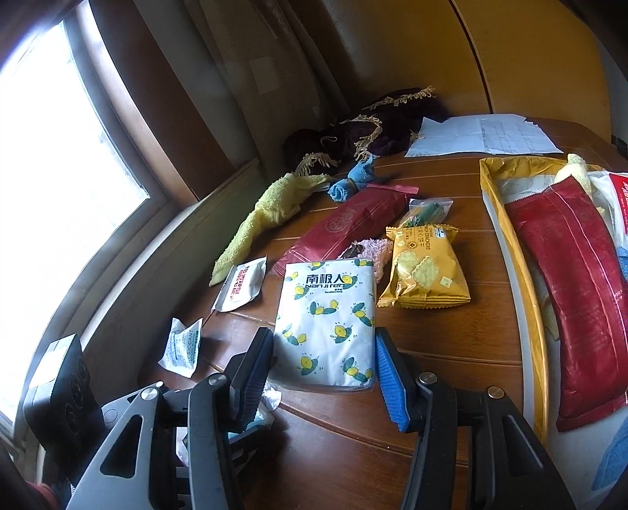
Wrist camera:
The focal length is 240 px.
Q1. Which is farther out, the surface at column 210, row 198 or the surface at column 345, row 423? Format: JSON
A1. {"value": "surface at column 210, row 198"}

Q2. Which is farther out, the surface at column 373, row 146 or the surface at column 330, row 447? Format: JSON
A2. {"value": "surface at column 373, row 146"}

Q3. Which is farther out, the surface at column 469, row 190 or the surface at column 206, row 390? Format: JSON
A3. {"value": "surface at column 469, row 190"}

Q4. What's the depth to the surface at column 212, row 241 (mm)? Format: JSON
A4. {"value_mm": 384}

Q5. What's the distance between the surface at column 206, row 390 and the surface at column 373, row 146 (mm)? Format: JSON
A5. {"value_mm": 457}

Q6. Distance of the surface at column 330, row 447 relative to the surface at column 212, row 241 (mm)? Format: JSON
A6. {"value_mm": 362}

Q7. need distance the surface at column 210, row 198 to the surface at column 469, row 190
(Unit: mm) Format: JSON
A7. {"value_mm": 378}

